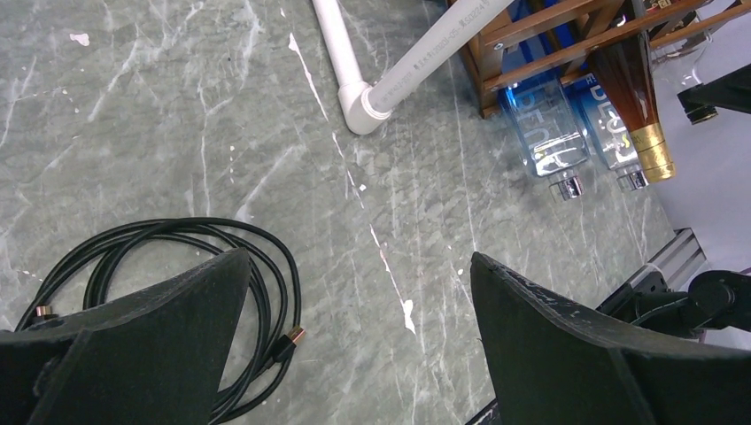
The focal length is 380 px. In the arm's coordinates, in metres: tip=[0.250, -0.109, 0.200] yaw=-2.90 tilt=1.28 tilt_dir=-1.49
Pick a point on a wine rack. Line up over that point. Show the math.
Wine rack: at (486, 53)
Spot straight below the gripper: (259, 306)
Gap right in the image ≈ 0.126 m
Gap up in the image ≈ 0.189 m
Image right, in the arm's axes = (cos(yaw), sin(yaw)) = (cos(-2.90), sin(-2.90)) = (-0.971, -0.239)
Image up, in the arm's axes = (-sin(yaw), cos(yaw)) = (0.239, -0.971)
Move = gap right × image right + gap up × image up = 0.126 × (-0.971, -0.239) + 0.189 × (0.239, -0.971) = (-0.077, -0.214) m
New position = tip + move = (0.250, -0.109) + (-0.077, -0.214) = (0.173, -0.323) m
Length of the move = √((-0.077)² + (-0.214)²) = 0.227 m
Lined up to begin with (within 0.02 m)? 0.227 ≥ 0.02, so no
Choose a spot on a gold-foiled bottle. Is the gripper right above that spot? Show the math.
Gold-foiled bottle: at (619, 61)
Spot straight below the gripper: (259, 306)
Gap right in the image ≈ 0.329 m
Gap up in the image ≈ 0.270 m
Image right, in the arm's axes = (cos(yaw), sin(yaw)) = (cos(-2.90), sin(-2.90)) = (-0.971, -0.239)
Image up, in the arm's axes = (-sin(yaw), cos(yaw)) = (0.239, -0.971)
Move = gap right × image right + gap up × image up = 0.329 × (-0.971, -0.239) + 0.270 × (0.239, -0.971) = (-0.255, -0.341) m
New position = tip + move = (0.250, -0.109) + (-0.255, -0.341) = (-0.005, -0.450) m
Length of the move = √((-0.255)² + (-0.341)²) = 0.426 m
Lined up (within 0.02 m)? 0.426 ≥ 0.02, so no
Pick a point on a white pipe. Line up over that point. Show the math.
White pipe: at (431, 53)
Spot straight below the gripper: (259, 306)
Gap right in the image ≈ 0.078 m
Gap up in the image ≈ 0.175 m
Image right, in the arm's axes = (cos(yaw), sin(yaw)) = (cos(-2.90), sin(-2.90)) = (-0.971, -0.239)
Image up, in the arm's axes = (-sin(yaw), cos(yaw)) = (0.239, -0.971)
Move = gap right × image right + gap up × image up = 0.078 × (-0.971, -0.239) + 0.175 × (0.239, -0.971) = (-0.034, -0.189) m
New position = tip + move = (0.250, -0.109) + (-0.034, -0.189) = (0.216, -0.298) m
Length of the move = √((-0.034)² + (-0.189)²) = 0.192 m
Lined up to begin with (within 0.02 m)? 0.192 ≥ 0.02, so no
